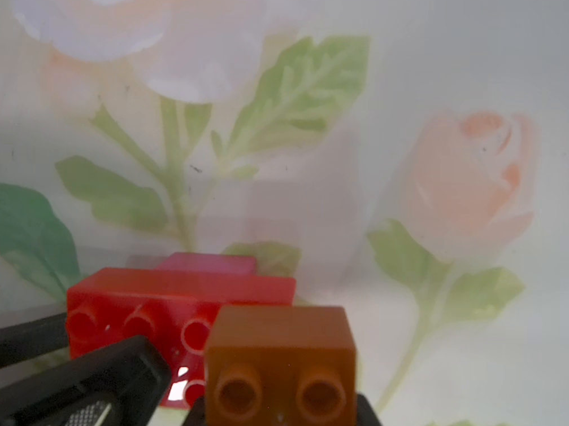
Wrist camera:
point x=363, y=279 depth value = 5.5 inches.
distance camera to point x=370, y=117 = 5.1 inches.
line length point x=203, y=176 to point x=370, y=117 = 2.5 inches.
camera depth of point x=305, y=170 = 5.3 inches.
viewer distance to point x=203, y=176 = 5.5 inches.
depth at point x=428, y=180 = 5.2 inches.
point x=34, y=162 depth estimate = 5.7 inches.
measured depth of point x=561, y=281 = 5.2 inches.
